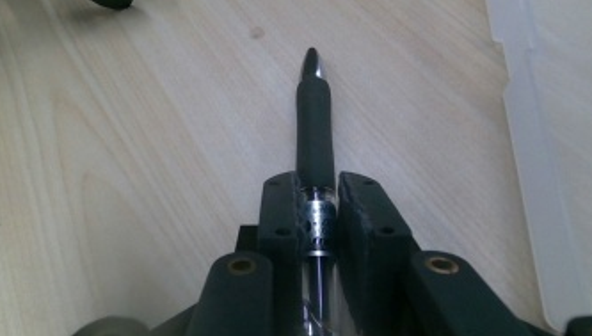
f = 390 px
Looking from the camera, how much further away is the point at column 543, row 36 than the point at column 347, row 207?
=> 51 mm
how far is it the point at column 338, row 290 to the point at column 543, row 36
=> 116 mm
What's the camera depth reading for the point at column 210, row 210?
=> 120 mm
